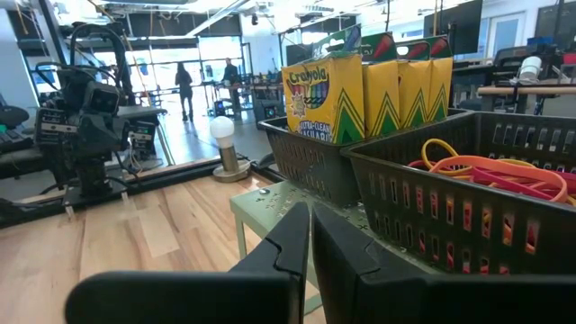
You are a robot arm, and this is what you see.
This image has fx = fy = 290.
What's the range from the camera to the point at (334, 161)? Round it.
Answer: 19 centimeters
Please compare the point at (411, 232) and the point at (351, 261) and say which is nearer to the camera.
Answer: the point at (351, 261)
Is it more than 4 centimeters from the camera to the point at (557, 235)?
Answer: yes
Pick the nearer of the point at (229, 63) and the point at (426, 238).
Answer: the point at (426, 238)
